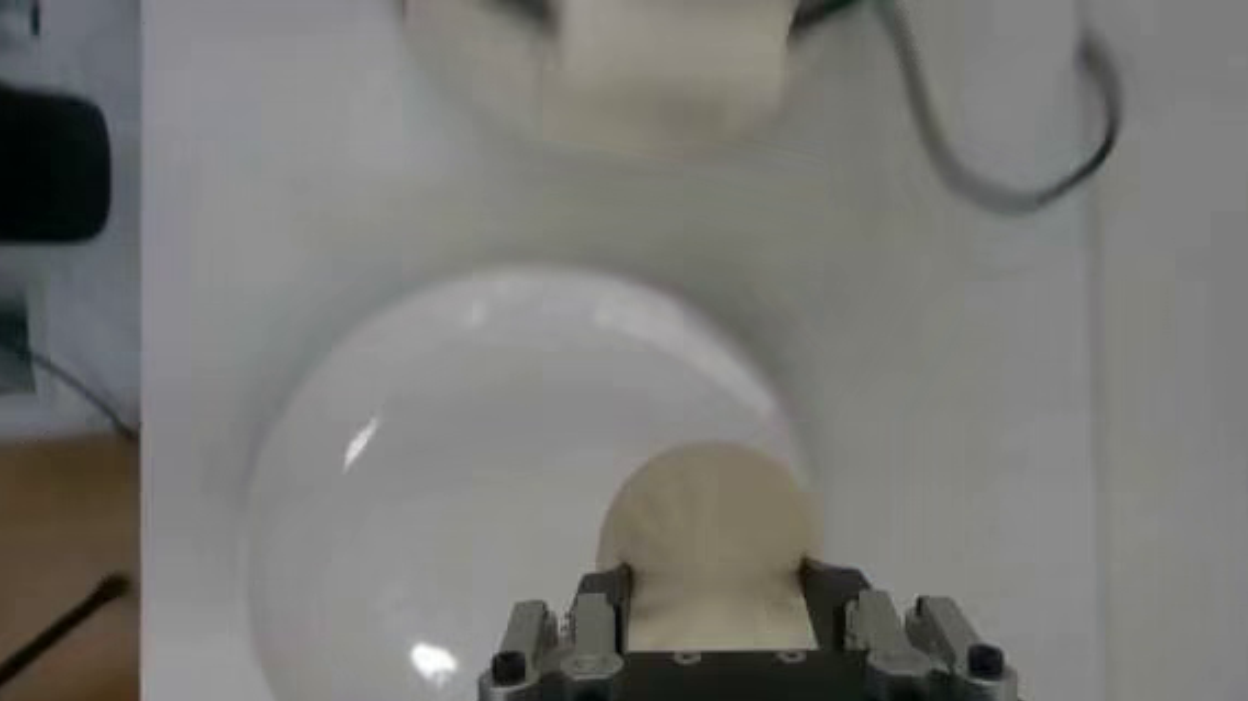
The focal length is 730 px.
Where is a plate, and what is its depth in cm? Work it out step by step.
Location: (420, 504)
Opposite edges: (278, 699), (666, 298)
Size in the image = √((666 − 278)² + (699 − 298)²) = 558 px
Physical size ≈ 29.8 cm
Depth = focal length × physical size ÷ size in the image = 730 × 29.8 ÷ 558 = 39.0 cm
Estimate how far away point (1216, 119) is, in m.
0.532
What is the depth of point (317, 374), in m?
0.379
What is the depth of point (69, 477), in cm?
99.7
